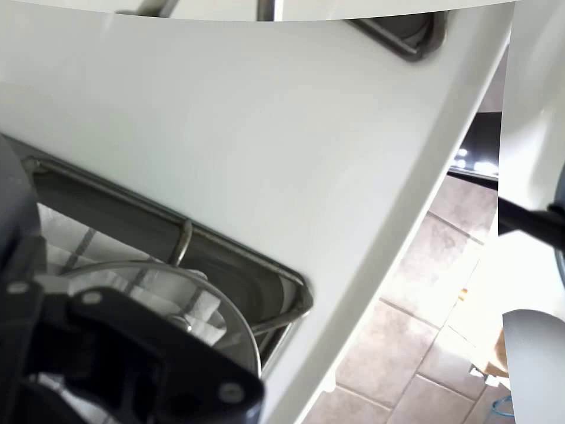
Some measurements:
camera depth of the point at 186,338 ... 10 centimeters
the point at 441,122 depth (from camera) ... 29 centimeters
the point at 477,77 depth from viewpoint ... 28 centimeters
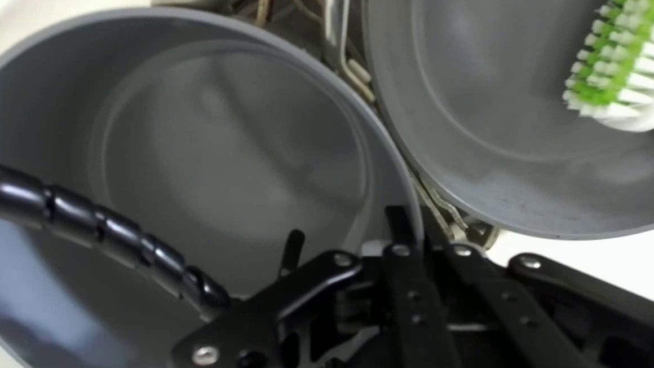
camera depth of the point at 653,176 ... 20 centimeters
the point at 549,189 depth (from camera) ... 21 centimeters
the point at 217,78 depth from viewpoint ... 19 centimeters
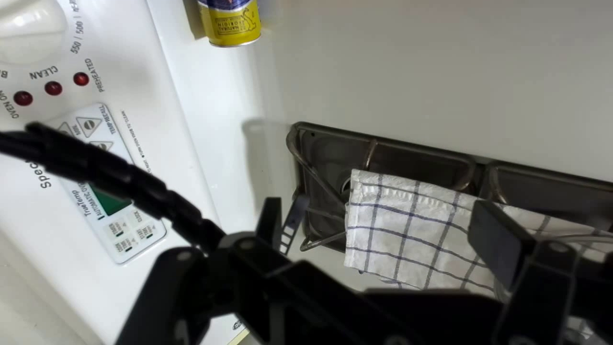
camera depth of the point at 387,39 ... 32 centimeters
the point at 527,184 depth (from camera) ... 34 centimeters
the point at 473,119 depth from viewpoint ... 33 centimeters
